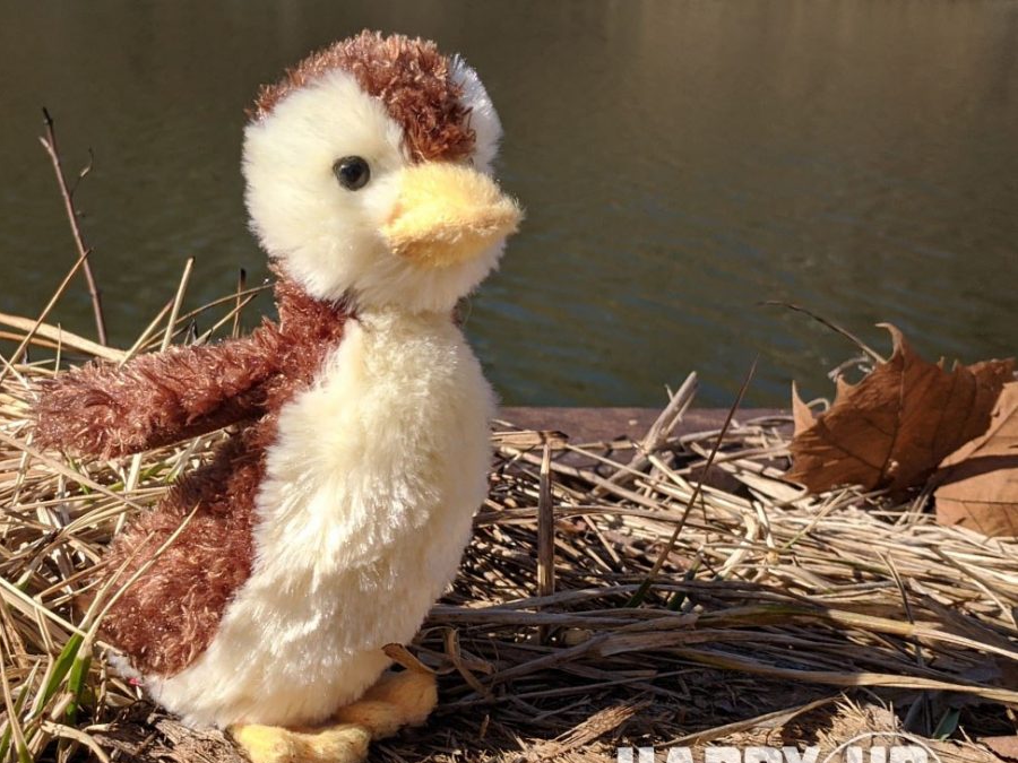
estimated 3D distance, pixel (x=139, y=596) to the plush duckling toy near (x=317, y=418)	7.5 centimeters
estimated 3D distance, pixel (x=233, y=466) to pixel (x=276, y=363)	3.0 centimeters
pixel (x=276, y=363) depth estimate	47.6 centimeters
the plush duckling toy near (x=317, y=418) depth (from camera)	46.9 centimeters
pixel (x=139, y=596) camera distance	49.5 centimeters
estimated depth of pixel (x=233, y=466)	48.1 centimeters
